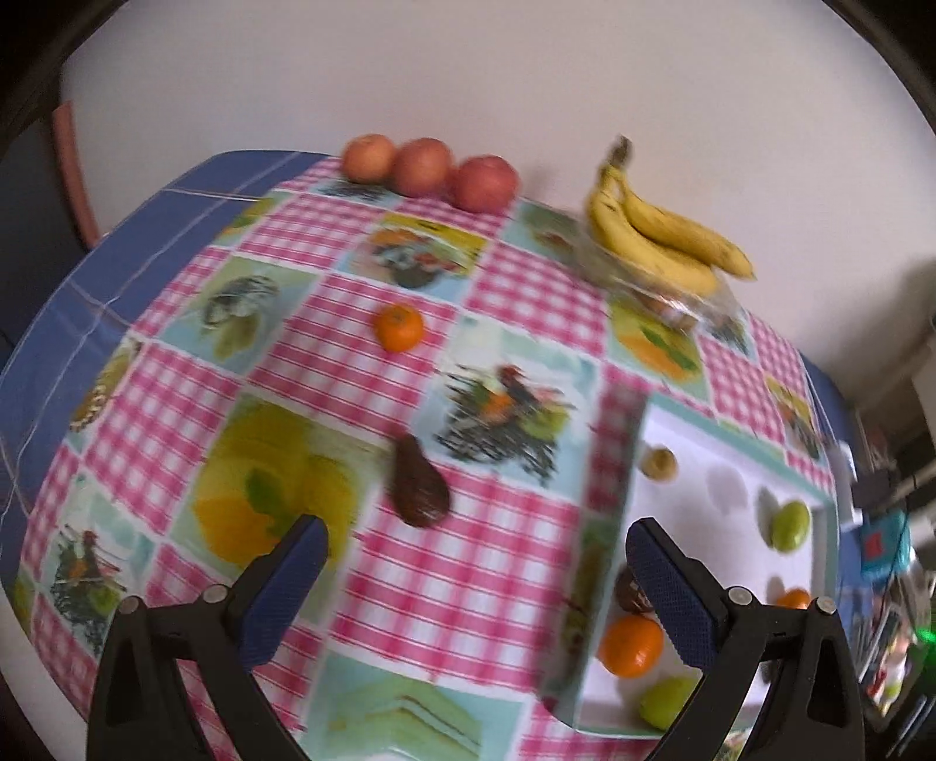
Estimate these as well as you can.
**Depth of the tray from the viewer? Roughly is fine. Answer in a sentence.**
The distance from the camera to the tray comes out to 10 inches.

**What's the real length of the dark avocado, longest dimension? Roughly is fine. Use a full sentence.**
Judging from the image, the dark avocado is about 2 inches long.

**I'd like to know which is nearer the camera: the dark avocado or the tabletop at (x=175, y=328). Use a full sentence.**
Of the dark avocado and the tabletop, the shallower in depth is the dark avocado.

**Exceeds 2 inches in width: the dark avocado?**
Nope.

